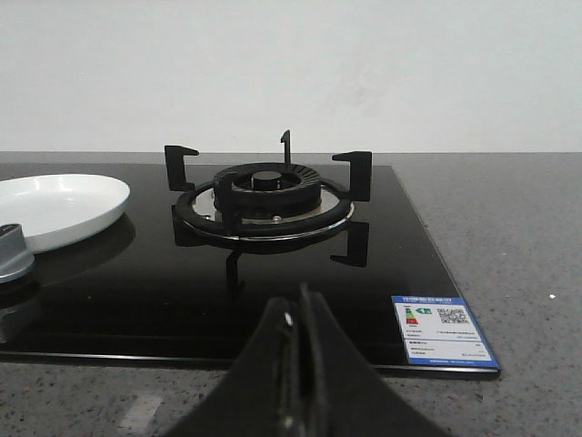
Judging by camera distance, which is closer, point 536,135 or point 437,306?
point 437,306

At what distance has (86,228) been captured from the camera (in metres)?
0.378

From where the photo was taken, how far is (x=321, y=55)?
2.224 ft

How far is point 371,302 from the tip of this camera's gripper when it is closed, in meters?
0.186

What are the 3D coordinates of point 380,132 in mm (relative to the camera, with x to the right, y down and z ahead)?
(148, -121, 718)

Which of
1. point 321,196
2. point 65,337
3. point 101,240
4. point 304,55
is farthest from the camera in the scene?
point 304,55

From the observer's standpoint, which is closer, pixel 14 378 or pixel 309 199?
pixel 14 378

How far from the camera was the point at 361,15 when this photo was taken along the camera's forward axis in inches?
25.70

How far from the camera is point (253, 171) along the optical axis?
1.560ft

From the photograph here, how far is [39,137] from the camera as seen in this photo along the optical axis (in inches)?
29.84

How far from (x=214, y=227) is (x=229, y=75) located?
382 millimetres

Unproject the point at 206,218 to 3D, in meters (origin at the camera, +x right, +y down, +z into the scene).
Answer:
(-0.076, 0.009, 0.418)

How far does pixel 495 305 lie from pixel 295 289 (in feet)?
0.441

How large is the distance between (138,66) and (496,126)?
1.851 ft

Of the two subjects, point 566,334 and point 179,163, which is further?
point 179,163

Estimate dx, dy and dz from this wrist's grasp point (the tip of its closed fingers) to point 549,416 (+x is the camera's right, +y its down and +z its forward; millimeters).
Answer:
(120, 66, 95)

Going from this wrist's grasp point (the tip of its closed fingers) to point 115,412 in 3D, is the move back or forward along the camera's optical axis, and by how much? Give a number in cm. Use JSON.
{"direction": "forward", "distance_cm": 10.1}

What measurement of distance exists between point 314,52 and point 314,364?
651mm

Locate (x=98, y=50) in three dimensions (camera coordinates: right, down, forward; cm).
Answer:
(-29.2, -24.2, 69.6)

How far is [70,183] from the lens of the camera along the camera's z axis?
0.502 meters

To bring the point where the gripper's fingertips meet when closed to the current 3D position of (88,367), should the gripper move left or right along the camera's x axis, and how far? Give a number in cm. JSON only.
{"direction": "left", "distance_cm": 11.2}

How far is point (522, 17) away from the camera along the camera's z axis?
0.640 m

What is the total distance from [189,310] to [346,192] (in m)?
0.222

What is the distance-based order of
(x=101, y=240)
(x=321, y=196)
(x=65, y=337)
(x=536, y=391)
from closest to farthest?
(x=536, y=391)
(x=65, y=337)
(x=101, y=240)
(x=321, y=196)

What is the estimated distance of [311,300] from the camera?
0.356 feet

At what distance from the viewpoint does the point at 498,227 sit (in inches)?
16.89

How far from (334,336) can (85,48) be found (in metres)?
0.739
